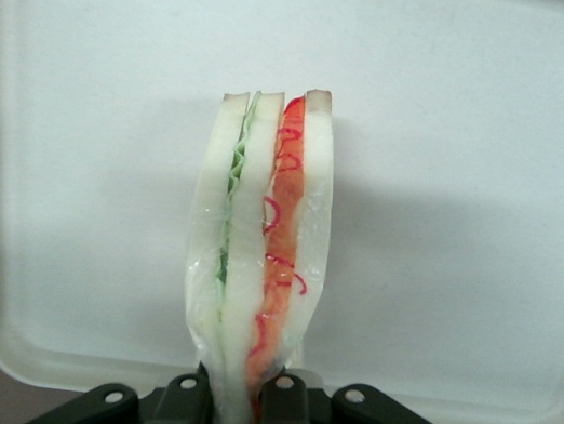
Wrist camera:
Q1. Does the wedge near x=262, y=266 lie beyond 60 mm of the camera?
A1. Yes.

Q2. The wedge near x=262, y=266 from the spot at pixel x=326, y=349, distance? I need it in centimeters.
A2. Roughly 15.0 cm.

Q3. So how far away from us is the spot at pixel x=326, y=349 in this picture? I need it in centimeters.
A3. Roughly 26.3 cm.

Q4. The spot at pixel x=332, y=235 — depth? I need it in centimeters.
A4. Roughly 24.3 cm.

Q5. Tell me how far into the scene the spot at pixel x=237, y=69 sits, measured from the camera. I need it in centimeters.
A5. Roughly 21.9 cm.

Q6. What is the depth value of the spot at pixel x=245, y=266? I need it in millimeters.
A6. Roughly 134 mm.

